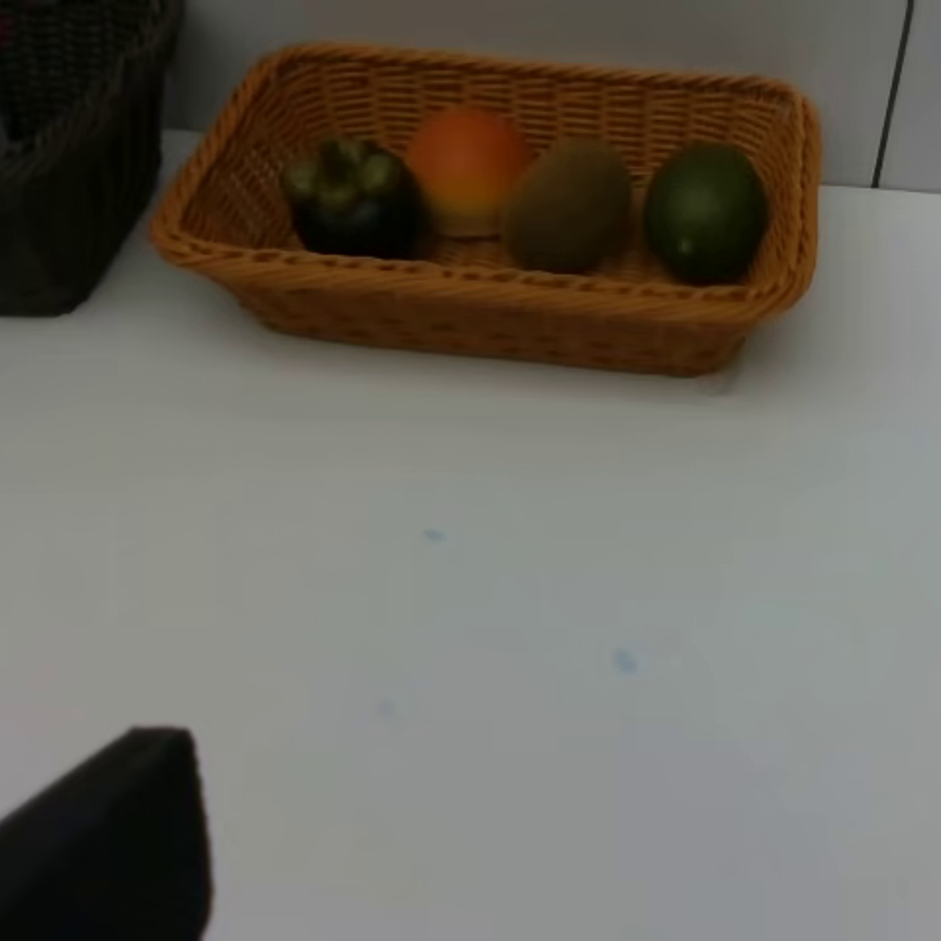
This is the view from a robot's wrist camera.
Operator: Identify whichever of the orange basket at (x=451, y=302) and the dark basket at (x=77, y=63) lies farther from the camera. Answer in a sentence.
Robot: The dark basket is further.
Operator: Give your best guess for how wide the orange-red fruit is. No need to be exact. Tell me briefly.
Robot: Looks like 57 mm.
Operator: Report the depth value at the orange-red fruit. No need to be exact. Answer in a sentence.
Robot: The depth is 604 mm.
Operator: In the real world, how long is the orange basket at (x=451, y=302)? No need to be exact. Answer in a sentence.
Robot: It comes to about 295 mm.
